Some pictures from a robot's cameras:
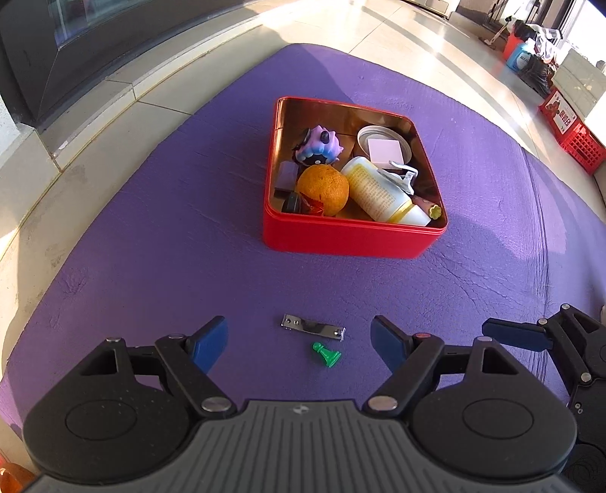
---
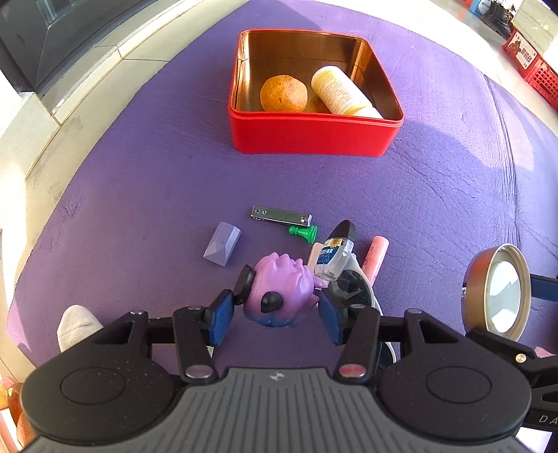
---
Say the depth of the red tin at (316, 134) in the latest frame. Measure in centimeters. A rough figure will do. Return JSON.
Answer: {"result_cm": 25}
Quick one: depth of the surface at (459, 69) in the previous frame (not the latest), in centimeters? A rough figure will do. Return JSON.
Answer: {"result_cm": 71}
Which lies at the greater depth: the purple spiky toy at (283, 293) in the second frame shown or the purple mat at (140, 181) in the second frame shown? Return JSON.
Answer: {"result": "purple mat"}
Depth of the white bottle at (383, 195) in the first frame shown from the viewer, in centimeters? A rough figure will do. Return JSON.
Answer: {"result_cm": 27}
